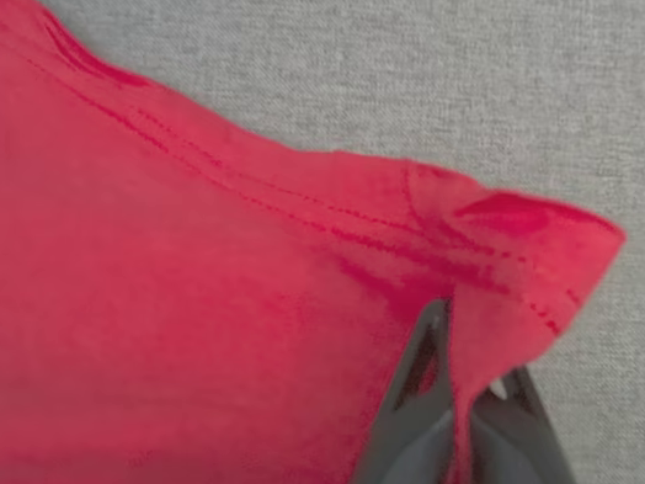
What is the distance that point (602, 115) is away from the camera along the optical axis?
155mm

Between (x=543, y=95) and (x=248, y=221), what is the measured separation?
8.5 centimetres

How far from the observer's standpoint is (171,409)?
159 millimetres

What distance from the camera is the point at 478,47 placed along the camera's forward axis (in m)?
0.161

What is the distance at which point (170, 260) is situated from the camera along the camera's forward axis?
16.0cm

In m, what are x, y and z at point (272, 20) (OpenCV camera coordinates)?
(-0.013, -0.060, 0.169)

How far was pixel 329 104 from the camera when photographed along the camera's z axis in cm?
16.5

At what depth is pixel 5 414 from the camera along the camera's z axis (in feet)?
0.536

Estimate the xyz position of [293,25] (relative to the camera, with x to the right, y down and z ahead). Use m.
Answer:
(-0.007, -0.058, 0.168)

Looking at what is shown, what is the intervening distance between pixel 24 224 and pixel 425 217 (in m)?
0.101

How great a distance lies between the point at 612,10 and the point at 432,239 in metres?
0.083

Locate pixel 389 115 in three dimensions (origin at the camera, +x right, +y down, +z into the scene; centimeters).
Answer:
(1.8, -3.4, 16.2)

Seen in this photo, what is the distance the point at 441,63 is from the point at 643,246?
74mm

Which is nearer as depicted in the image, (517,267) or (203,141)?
(517,267)

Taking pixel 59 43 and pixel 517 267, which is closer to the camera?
pixel 517 267

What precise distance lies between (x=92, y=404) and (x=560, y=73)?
5.86 inches

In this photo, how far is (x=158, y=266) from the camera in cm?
16.0

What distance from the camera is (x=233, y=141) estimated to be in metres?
0.163

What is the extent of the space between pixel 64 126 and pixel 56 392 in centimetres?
6.7

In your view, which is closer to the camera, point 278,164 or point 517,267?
point 517,267

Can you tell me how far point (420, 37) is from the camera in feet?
0.536
